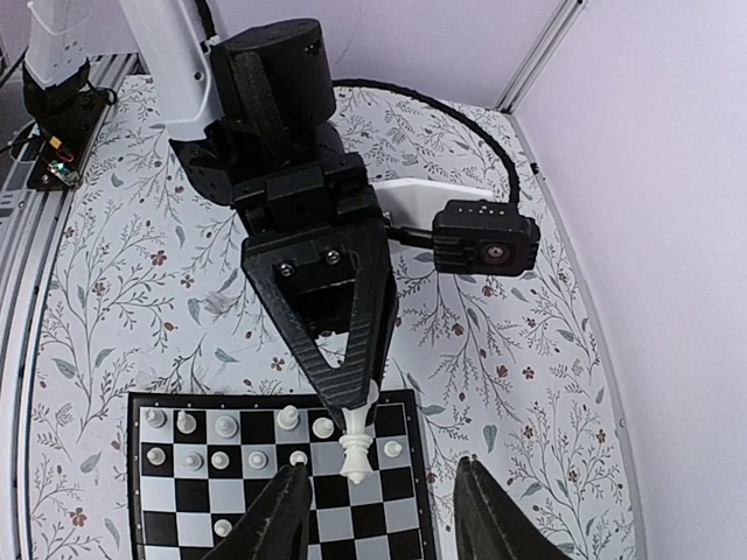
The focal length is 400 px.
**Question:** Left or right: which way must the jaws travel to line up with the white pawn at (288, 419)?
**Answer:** left

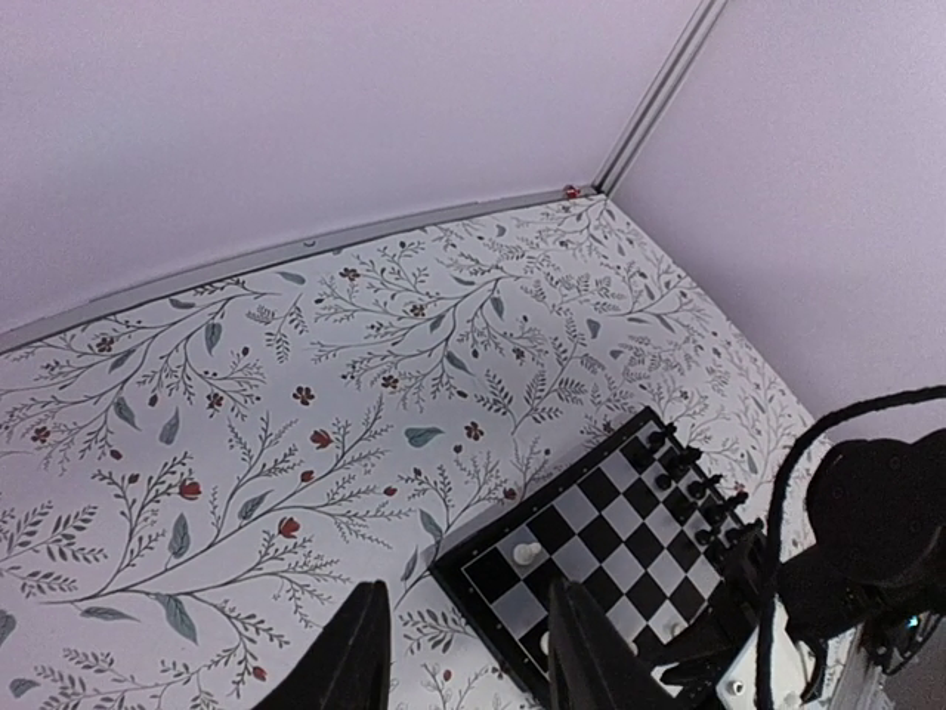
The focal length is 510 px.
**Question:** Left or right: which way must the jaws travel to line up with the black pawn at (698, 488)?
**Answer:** right

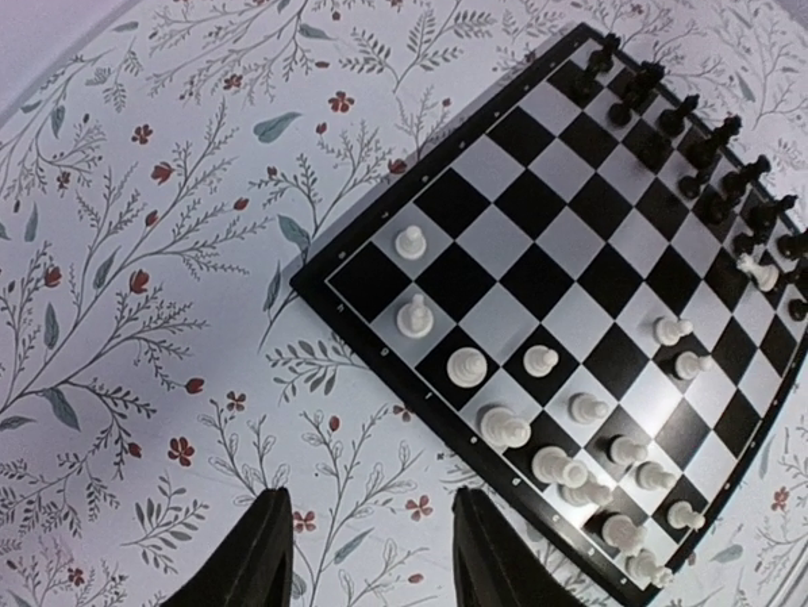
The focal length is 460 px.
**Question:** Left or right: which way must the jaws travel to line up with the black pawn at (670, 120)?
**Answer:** right

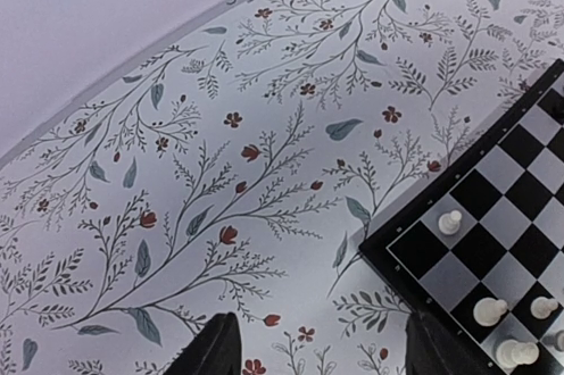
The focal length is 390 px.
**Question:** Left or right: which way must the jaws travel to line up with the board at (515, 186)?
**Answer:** right

